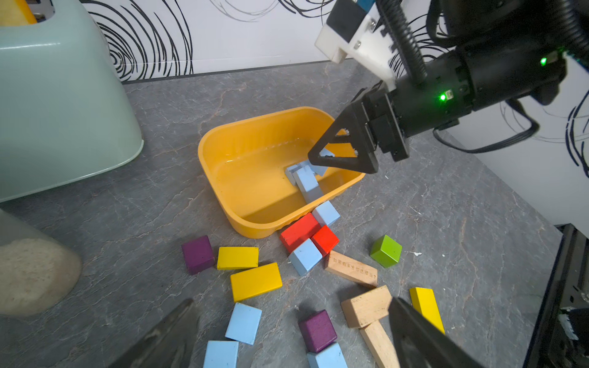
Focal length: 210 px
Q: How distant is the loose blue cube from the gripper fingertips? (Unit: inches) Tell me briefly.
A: About 6.0 in straight-line.
